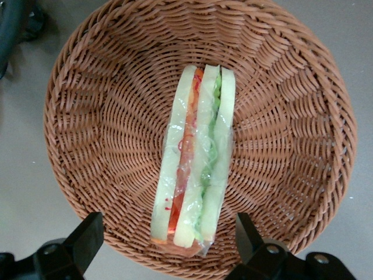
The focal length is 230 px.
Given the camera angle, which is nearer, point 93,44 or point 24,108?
point 93,44

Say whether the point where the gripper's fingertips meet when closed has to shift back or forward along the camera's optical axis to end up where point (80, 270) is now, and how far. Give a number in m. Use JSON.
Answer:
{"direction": "back", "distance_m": 0.048}

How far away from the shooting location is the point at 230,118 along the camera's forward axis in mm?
186

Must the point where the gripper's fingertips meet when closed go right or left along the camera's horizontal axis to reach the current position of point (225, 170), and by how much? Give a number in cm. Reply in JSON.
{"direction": "right", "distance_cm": 4.2}

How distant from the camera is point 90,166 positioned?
0.879 feet

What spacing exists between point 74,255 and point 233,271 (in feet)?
0.26

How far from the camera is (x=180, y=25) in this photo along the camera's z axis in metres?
0.20

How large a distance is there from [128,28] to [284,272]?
21.0cm

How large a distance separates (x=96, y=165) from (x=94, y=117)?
0.06 m

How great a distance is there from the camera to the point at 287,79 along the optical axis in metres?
0.20

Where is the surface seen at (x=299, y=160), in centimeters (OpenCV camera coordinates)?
(11.0, 1.7, 22.2)

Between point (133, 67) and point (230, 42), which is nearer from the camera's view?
point (230, 42)

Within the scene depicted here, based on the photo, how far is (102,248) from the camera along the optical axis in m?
0.35

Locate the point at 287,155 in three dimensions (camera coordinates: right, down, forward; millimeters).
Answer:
(103, 13, 233)

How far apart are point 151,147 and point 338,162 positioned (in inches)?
7.17

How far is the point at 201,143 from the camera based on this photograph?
0.17 m

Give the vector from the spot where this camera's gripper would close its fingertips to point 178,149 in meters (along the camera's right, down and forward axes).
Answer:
(0.004, -0.047, 0.010)

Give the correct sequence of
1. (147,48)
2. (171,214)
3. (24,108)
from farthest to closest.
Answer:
(24,108)
(147,48)
(171,214)

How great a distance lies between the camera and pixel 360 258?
0.27 m

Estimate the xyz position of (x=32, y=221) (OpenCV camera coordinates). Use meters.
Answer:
(-0.251, 0.126, 0.362)

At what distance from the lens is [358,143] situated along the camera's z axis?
22.9 centimetres

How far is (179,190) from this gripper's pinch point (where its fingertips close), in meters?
0.02

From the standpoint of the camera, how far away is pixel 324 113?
0.597 ft

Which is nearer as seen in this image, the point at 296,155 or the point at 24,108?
the point at 296,155

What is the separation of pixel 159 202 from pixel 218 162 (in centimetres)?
5.4

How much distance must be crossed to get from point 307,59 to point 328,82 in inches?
0.95

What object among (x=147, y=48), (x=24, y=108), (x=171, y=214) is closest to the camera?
(x=171, y=214)
